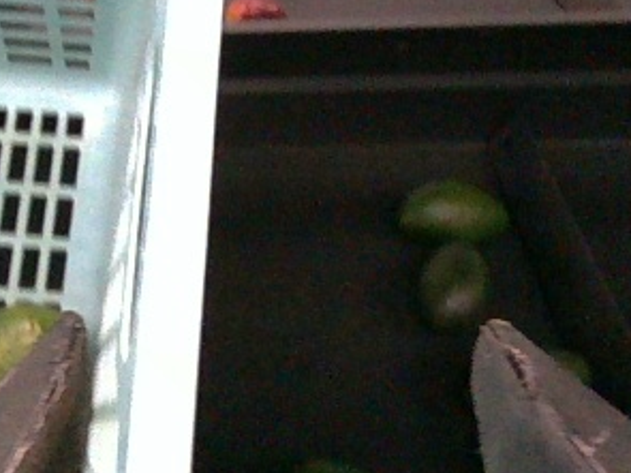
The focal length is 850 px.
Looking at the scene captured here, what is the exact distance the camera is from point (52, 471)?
85mm

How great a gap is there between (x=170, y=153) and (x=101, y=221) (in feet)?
0.601

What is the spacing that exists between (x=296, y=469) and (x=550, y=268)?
292mm

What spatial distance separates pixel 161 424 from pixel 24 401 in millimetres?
157

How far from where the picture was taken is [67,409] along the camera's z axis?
0.292 feet

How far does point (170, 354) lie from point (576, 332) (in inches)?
19.90

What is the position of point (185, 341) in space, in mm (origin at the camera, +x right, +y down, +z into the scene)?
(-37, 29, 239)

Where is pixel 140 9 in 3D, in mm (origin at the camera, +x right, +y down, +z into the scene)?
(-77, -99, 361)

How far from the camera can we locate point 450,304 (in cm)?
68.1

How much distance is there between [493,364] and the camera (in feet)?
0.324

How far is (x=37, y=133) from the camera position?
0.431 meters

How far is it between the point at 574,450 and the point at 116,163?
369 mm

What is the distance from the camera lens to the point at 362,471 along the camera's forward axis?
0.594 m

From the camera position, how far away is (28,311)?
1.192 ft

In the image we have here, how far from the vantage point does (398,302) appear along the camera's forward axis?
0.718 m

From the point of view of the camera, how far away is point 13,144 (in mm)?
432

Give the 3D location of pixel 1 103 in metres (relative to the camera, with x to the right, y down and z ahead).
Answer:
(-0.166, -0.070, 0.430)
